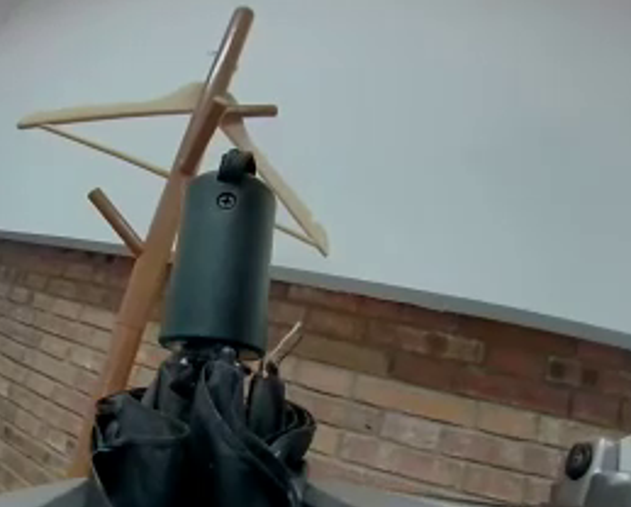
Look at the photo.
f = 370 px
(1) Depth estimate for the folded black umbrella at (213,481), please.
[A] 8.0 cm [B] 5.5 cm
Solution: [A]
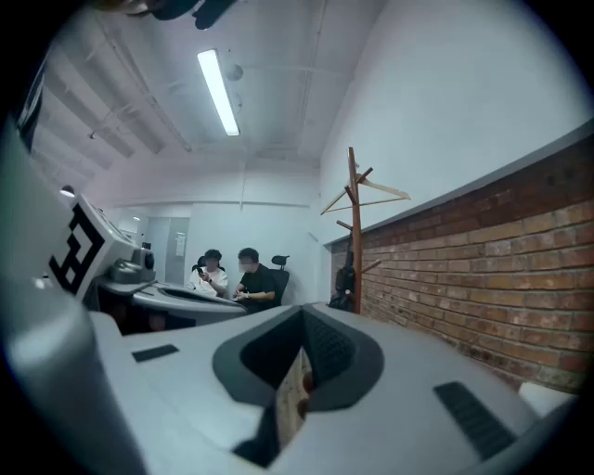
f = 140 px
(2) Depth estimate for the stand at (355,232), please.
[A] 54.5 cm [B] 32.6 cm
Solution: [A]
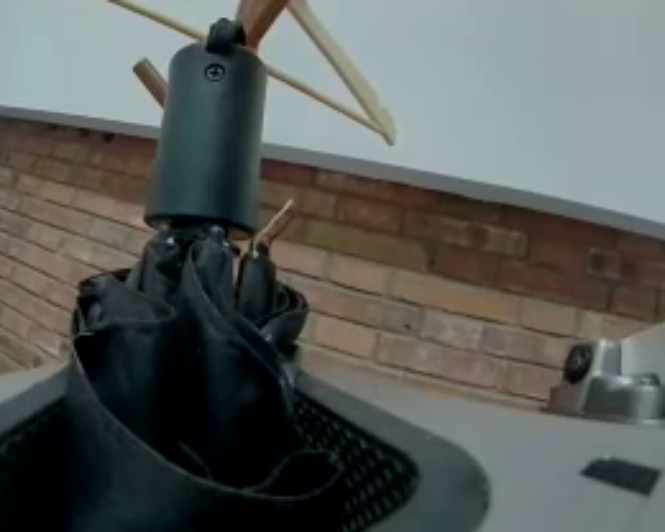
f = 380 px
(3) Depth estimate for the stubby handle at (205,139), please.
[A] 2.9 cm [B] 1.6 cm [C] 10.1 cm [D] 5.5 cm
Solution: [C]
